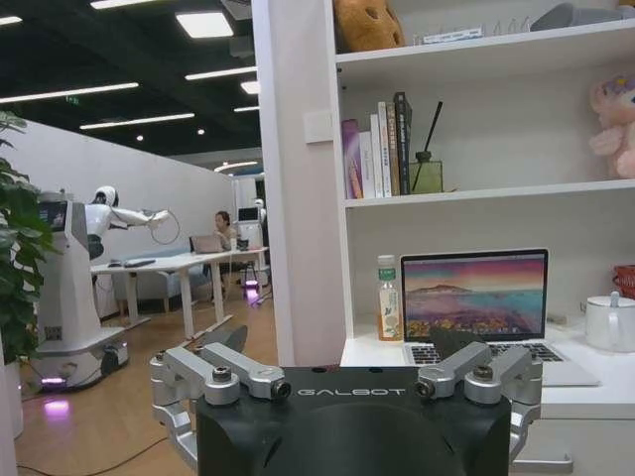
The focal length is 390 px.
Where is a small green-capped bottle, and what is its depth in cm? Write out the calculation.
Position in the image: (389, 298)
Opposite edges: (389, 255), (391, 340)
Size in pixels = sqrt((391 - 389)^2 + (340 - 255)^2) = 85 px
Physical size: about 20.3 cm
Distance = focal length * physical size / size in pixels = 390 * 20.3 / 85 = 93.1 cm
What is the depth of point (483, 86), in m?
1.101
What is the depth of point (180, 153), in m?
6.623
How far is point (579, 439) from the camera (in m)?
0.590
